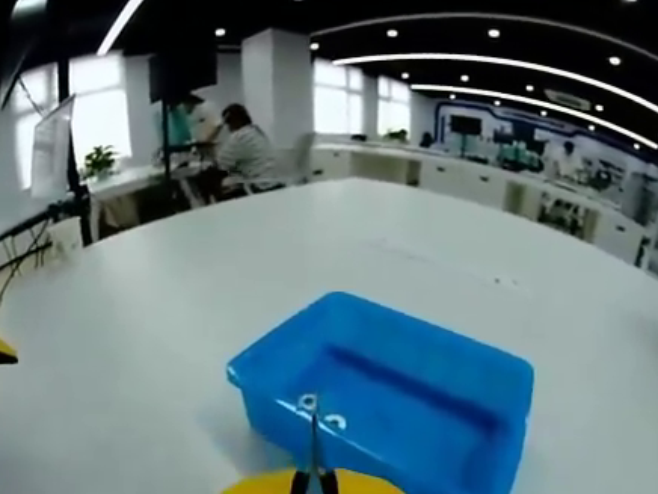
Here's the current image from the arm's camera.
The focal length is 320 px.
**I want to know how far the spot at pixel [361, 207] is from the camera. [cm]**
Approximately 75.0 centimeters

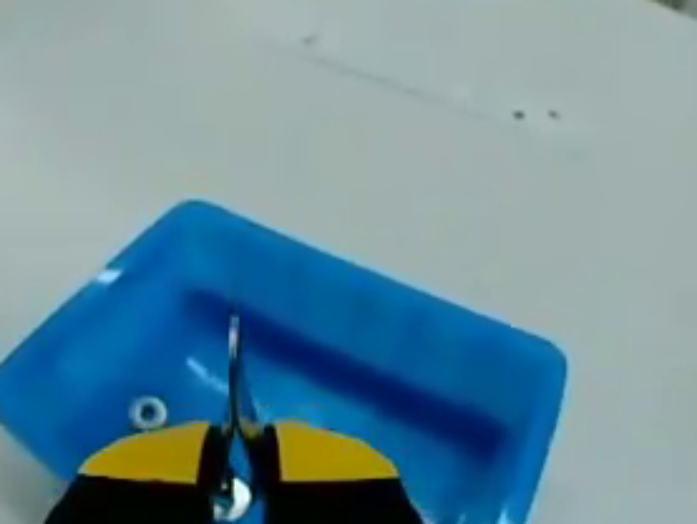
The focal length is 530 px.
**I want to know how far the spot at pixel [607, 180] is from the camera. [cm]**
Approximately 34.5 centimeters

